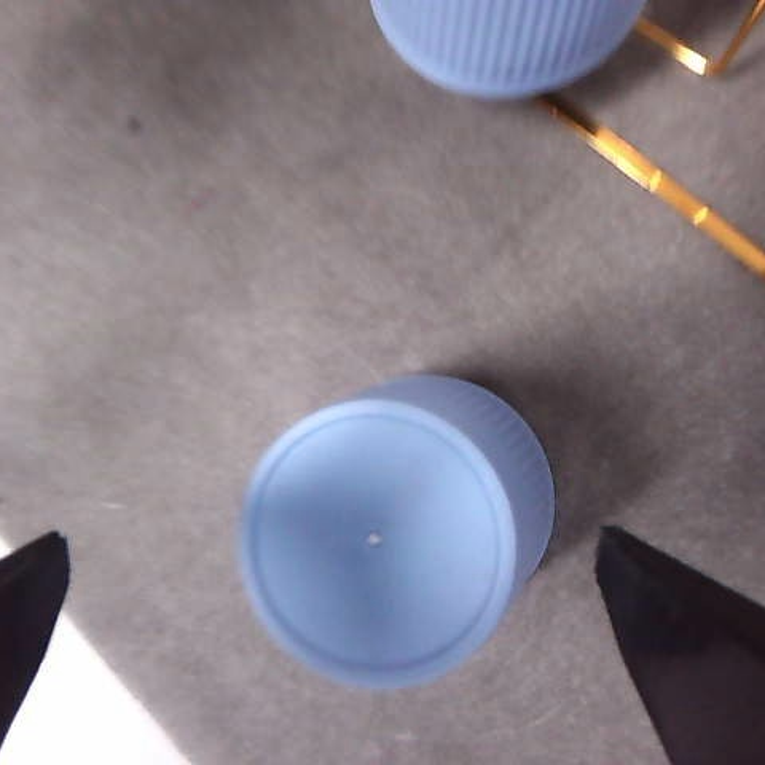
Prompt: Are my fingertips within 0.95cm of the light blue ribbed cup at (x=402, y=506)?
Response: no

